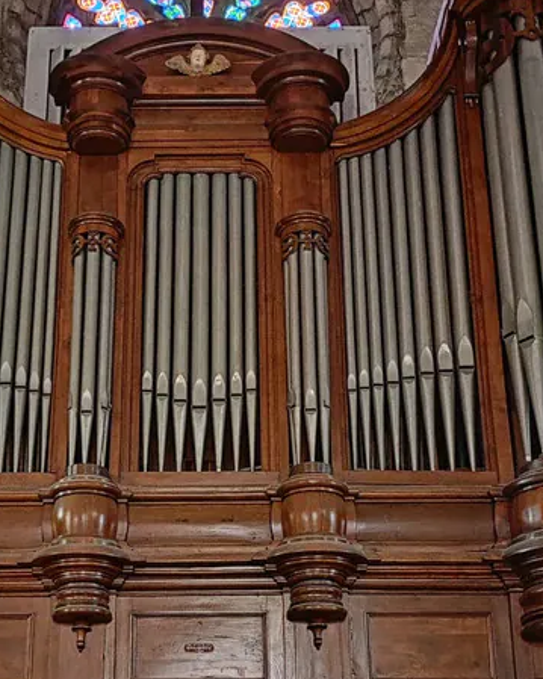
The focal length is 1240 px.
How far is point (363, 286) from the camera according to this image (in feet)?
20.2

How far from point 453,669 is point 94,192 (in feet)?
9.58

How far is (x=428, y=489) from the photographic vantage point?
555 centimetres

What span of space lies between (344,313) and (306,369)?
0.46 m

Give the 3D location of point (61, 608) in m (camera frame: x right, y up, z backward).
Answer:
(-0.87, -1.11, -5.04)

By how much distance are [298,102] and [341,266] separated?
897 mm

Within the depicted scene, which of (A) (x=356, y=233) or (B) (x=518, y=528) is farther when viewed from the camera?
(A) (x=356, y=233)

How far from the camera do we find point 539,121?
629 cm

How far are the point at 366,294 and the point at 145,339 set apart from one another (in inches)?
43.3

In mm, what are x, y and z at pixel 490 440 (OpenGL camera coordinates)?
(996, -463, -5703)

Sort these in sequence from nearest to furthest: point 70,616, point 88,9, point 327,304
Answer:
point 70,616, point 327,304, point 88,9

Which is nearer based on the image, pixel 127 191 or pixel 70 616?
pixel 70 616

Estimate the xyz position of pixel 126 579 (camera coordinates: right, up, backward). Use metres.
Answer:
(-0.62, -1.03, -5.24)

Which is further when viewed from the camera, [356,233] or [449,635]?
[356,233]

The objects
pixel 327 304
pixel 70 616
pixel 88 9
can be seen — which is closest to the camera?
pixel 70 616

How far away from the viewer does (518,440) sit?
567 centimetres

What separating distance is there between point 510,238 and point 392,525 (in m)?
1.54

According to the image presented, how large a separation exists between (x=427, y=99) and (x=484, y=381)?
1.73 metres

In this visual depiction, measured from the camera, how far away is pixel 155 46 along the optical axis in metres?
7.06

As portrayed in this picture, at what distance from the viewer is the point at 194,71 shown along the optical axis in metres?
6.82

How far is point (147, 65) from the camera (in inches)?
277

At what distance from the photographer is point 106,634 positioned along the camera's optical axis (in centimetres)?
516

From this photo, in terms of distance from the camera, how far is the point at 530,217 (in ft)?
20.0
